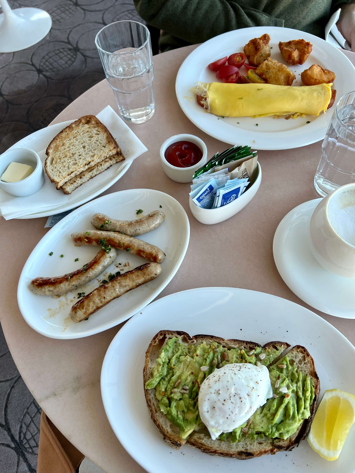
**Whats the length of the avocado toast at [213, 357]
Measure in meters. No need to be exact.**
0.16 m

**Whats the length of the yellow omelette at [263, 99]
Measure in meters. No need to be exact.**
0.17 m

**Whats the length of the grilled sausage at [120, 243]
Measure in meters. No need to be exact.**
0.10 m

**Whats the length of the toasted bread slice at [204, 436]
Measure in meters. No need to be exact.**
0.15 m

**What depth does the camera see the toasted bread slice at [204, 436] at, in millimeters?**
412 mm

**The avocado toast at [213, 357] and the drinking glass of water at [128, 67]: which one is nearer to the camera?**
the avocado toast

